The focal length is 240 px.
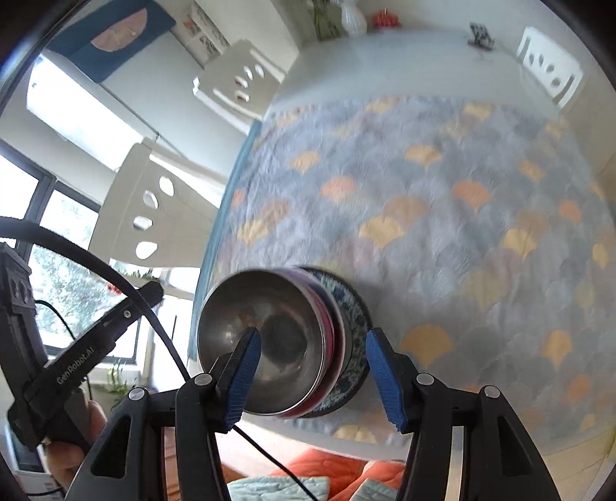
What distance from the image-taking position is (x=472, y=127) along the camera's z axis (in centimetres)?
27.6

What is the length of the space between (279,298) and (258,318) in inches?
1.23

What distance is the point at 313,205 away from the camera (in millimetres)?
334

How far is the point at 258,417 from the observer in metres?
0.283

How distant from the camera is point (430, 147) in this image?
0.969 feet

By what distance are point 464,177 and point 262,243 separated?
1.034 ft

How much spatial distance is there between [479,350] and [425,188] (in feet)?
0.719

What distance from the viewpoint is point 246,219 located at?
1.220 ft

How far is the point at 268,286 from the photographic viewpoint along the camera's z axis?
189mm

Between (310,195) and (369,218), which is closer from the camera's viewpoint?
(369,218)

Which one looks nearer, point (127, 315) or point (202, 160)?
point (127, 315)

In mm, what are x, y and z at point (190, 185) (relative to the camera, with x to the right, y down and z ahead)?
(-328, -242, 562)

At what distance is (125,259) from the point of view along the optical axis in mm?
407

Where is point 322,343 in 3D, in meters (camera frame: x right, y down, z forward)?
(0.009, 0.052, 0.170)

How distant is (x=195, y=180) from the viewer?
1.890ft

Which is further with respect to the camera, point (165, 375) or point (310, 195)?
point (165, 375)

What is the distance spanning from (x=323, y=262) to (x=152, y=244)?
422mm

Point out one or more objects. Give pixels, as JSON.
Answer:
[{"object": "bowls", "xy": [265, 343]}]
